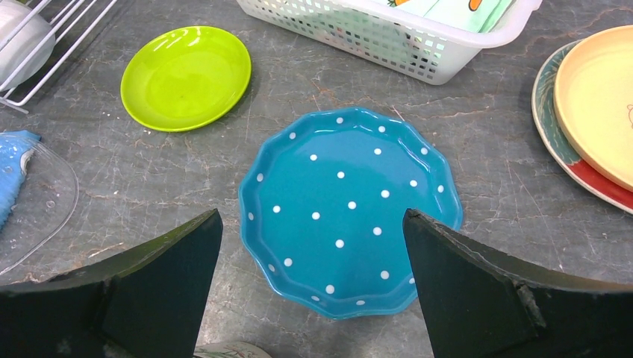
Question: Based on the photo, which is closer to the gripper's fingertips: the blue dotted scalloped plate at [348, 168] or the white bowl at [31, 33]?
Answer: The blue dotted scalloped plate.

Question: Which side of the lime-green plate at [185, 80] are the jaws on in the picture, left or right?
Answer: Right.

Question: Relative to the blue dotted scalloped plate at [348, 168], is the lime-green plate at [185, 80] up or down in the image?
Answer: Up.

